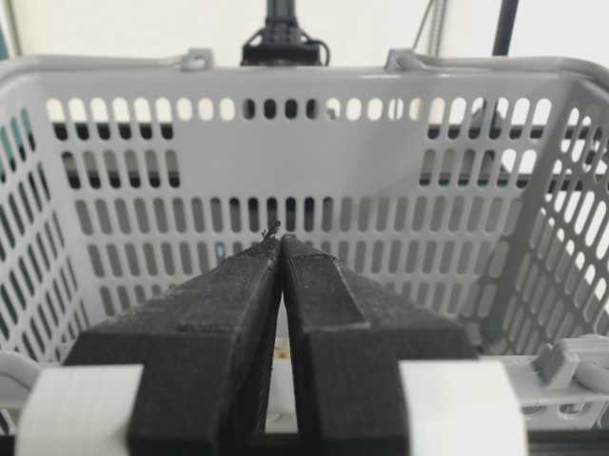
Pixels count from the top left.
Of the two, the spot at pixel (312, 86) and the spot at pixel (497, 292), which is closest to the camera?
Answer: The spot at pixel (312, 86)
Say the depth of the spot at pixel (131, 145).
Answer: Approx. 0.478 m
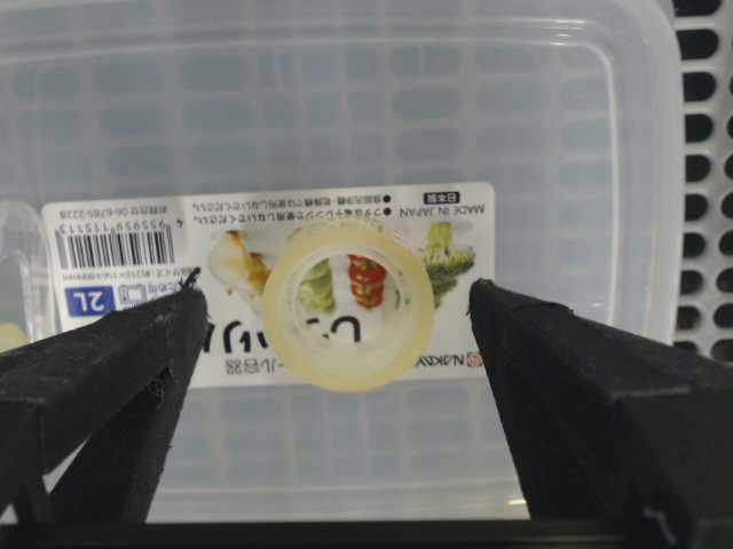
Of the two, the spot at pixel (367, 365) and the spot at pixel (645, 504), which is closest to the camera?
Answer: The spot at pixel (645, 504)
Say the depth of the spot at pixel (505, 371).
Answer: Approx. 0.140 m
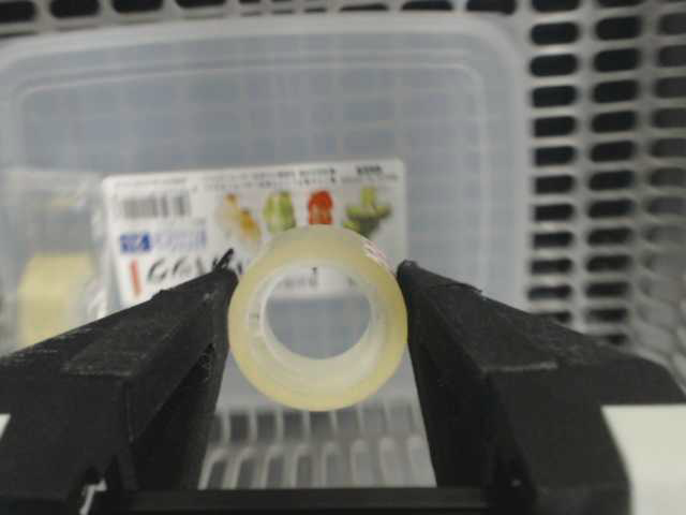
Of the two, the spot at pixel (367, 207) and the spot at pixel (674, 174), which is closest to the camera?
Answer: The spot at pixel (367, 207)
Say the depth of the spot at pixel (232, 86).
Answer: Approx. 0.246 m
